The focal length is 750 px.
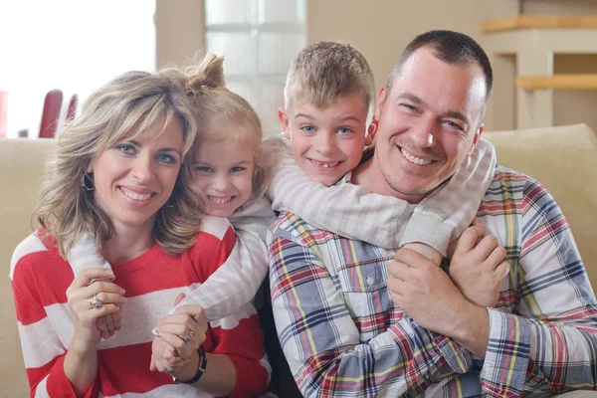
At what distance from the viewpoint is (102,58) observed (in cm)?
437

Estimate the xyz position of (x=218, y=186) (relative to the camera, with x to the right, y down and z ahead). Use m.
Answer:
(-0.15, -0.02, 1.43)

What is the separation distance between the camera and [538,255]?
1.43 m

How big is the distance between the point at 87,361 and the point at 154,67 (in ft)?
8.36

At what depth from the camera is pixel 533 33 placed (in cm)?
319

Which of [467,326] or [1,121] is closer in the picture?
[467,326]

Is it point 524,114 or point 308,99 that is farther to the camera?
point 524,114

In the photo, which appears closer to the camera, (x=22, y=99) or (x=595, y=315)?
(x=595, y=315)

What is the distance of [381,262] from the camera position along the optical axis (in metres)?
1.44

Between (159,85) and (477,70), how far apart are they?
0.60 metres

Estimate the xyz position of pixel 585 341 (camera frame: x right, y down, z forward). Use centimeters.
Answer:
(51, 25, 133)

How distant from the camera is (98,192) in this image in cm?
137

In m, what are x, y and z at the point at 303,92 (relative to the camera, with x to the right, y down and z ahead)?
(0.01, -0.22, 1.54)

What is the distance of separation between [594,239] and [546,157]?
23 centimetres

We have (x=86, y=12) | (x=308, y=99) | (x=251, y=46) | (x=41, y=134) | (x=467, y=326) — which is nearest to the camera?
(x=467, y=326)

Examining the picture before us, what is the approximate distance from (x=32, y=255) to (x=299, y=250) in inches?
19.5

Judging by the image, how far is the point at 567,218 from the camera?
182cm

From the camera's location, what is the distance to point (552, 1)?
3867mm

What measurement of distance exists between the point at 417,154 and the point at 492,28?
7.72ft

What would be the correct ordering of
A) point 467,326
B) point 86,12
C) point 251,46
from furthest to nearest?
point 86,12 → point 251,46 → point 467,326

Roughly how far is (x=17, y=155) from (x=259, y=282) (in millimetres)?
605

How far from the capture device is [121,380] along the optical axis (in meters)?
1.36

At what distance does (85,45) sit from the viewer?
4.37 meters
